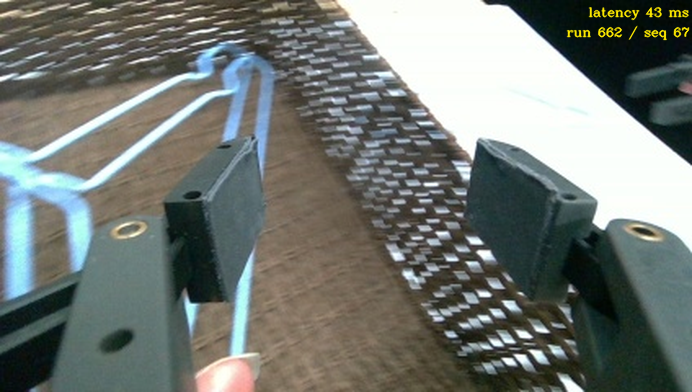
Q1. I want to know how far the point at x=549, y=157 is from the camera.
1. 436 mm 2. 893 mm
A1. 1

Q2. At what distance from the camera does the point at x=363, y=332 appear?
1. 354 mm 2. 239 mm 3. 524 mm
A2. 2

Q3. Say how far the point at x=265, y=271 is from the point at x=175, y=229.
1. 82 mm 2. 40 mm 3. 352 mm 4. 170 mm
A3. 4

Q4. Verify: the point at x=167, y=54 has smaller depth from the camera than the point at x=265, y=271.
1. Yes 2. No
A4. 2

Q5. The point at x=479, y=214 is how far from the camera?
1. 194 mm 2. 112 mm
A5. 2

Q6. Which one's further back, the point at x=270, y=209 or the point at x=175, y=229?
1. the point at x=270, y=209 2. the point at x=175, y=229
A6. 1

